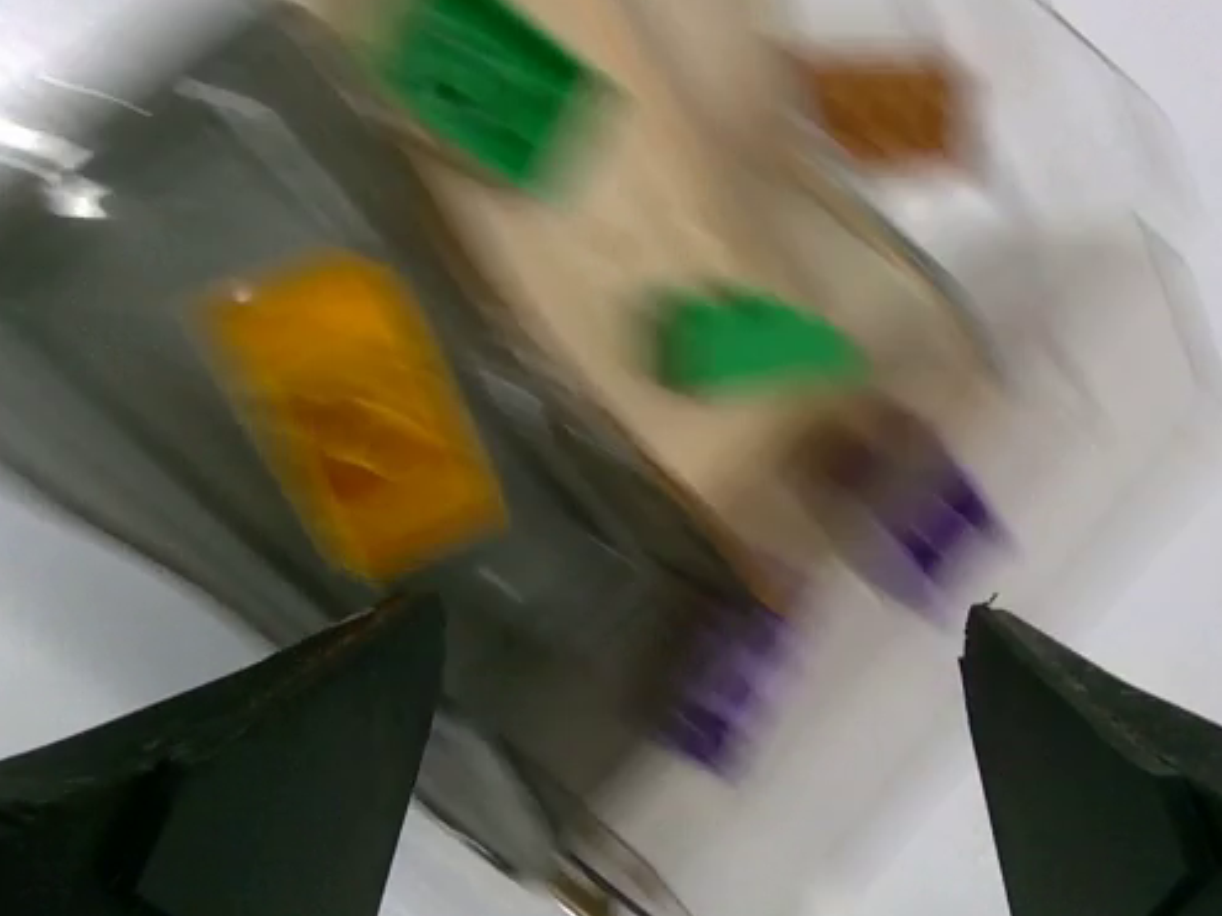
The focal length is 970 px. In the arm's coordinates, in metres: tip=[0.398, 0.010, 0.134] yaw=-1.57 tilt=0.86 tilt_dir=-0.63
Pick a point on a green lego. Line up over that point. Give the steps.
Green lego: at (727, 341)
Spot straight below the gripper: (448, 487)
Error right in the image ≈ 0.062 m
Error up in the image ≈ 0.037 m
Image right, in the arm's axes = (cos(yaw), sin(yaw)) = (cos(-1.57), sin(-1.57)) = (0.001, -1.000)
Image up, in the arm's axes = (-sin(yaw), cos(yaw)) = (1.000, 0.001)
Move = error right × image right + error up × image up = 0.062 × (0.001, -1.000) + 0.037 × (1.000, 0.001) = (0.037, -0.062) m
Target = tip + move = (0.398, 0.010) + (0.037, -0.062) = (0.435, -0.052) m
Distance to move = √(0.037² + (-0.062)²) = 0.072 m
Lined up to begin with (within 0.02 m)? 0.072 ≥ 0.02, so no
